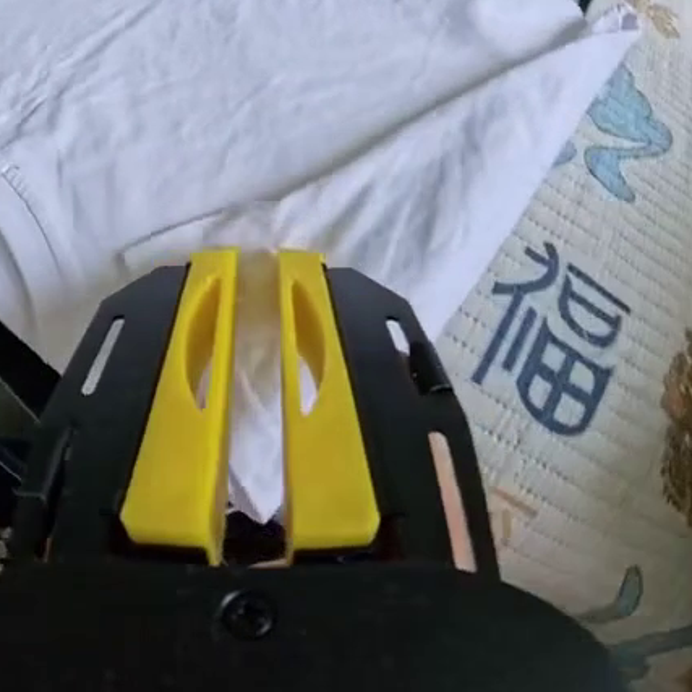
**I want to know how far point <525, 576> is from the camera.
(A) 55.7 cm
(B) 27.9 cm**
B

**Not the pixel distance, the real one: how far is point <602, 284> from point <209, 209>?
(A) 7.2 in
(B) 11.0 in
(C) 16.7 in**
B

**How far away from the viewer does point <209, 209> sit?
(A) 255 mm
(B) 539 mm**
A

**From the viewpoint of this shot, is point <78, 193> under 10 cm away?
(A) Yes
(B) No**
B

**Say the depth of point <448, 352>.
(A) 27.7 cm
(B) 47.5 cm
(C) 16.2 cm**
A

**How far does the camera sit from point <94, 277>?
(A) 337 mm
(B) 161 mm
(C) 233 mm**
C

